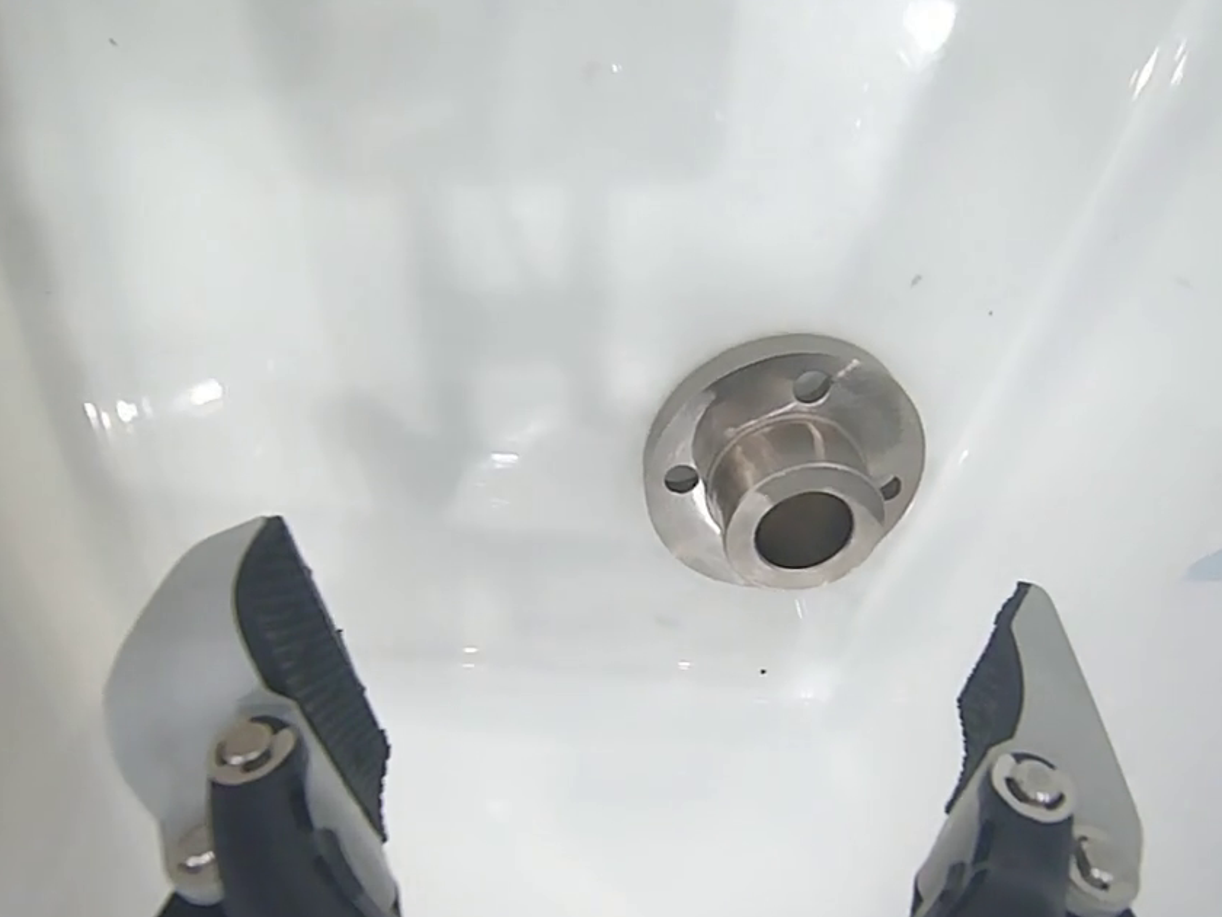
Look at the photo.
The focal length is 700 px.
Question: Planning a pinch grasp on the metal flanged hub near (780, 470): how wide is it? Give it in cm.
Answer: 5.8 centimetres

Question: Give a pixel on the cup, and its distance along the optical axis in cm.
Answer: no cup in view

